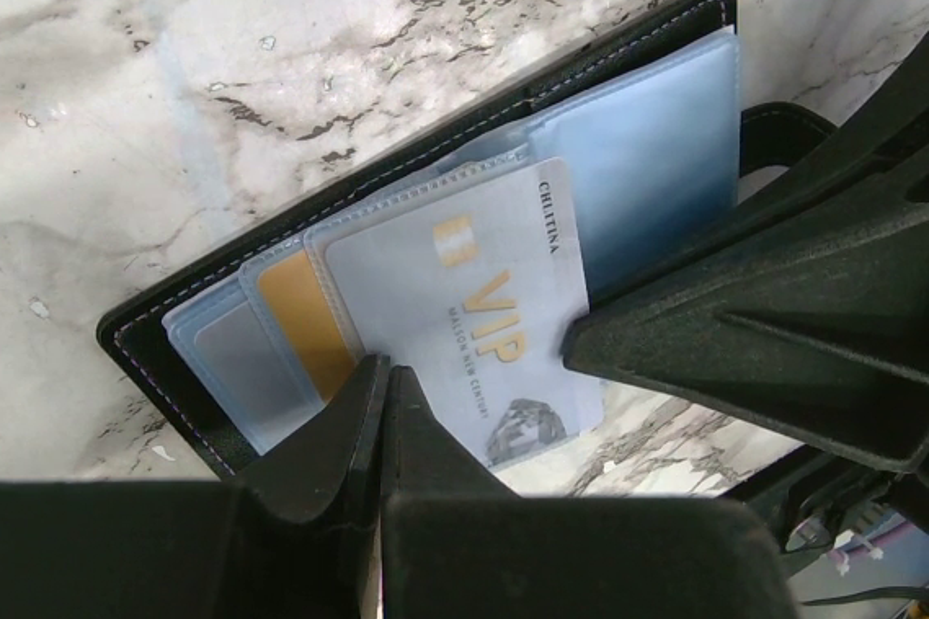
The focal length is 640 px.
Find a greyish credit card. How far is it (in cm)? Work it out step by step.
Location: (462, 285)
Edge pixels: (366, 348), (587, 298)
Apparent span = sqrt((587 - 366)**2 + (348 - 298)**2) = 227 px
Actual span ~ 5.6 cm
Depth = focal length * actual span / apparent span = 640 * 5.6 / 227 = 15.8 cm
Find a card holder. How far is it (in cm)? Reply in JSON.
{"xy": [133, 333], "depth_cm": 12.7}
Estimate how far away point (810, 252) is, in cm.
13.2
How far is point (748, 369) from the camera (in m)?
0.153
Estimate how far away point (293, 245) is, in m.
0.129
